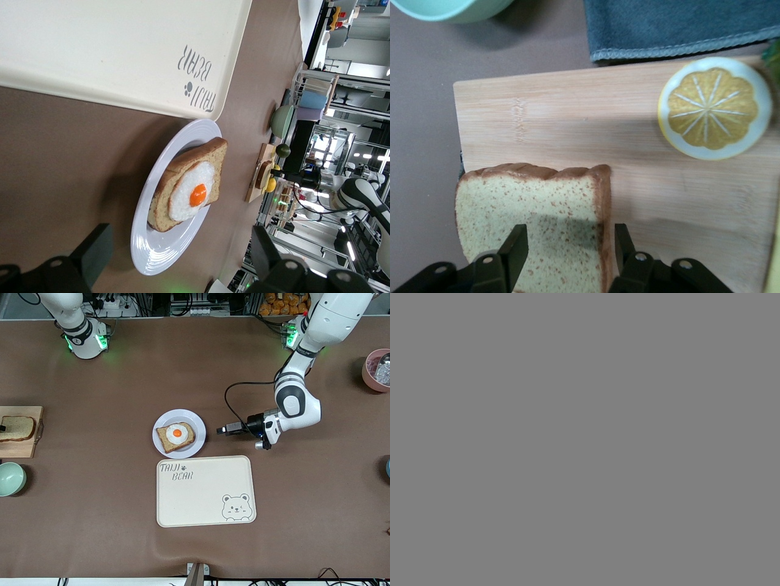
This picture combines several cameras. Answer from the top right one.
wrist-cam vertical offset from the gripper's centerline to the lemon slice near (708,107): Up 8.6cm
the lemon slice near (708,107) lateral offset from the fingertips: Right 8.2cm
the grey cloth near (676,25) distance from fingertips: 15.1cm
